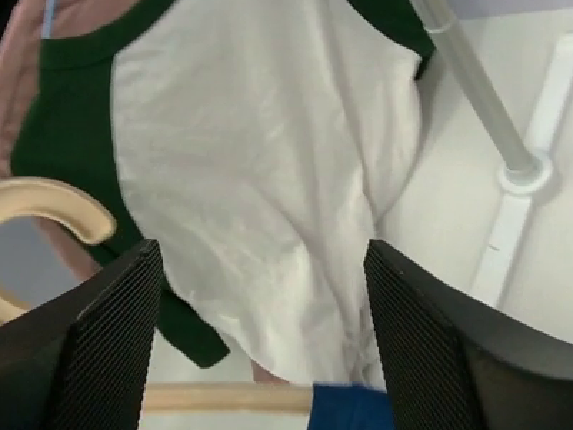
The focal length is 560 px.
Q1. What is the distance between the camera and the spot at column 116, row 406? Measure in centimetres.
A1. Approximately 10.8 centimetres.

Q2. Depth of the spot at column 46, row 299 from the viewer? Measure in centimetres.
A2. Approximately 85.9 centimetres.

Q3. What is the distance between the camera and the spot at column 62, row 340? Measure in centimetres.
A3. Approximately 8.6 centimetres.

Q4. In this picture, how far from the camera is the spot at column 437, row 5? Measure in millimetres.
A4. Approximately 408 millimetres.

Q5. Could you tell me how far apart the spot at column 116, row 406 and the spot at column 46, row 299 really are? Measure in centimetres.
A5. Approximately 83.0 centimetres.

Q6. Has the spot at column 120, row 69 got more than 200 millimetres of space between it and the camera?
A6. Yes.

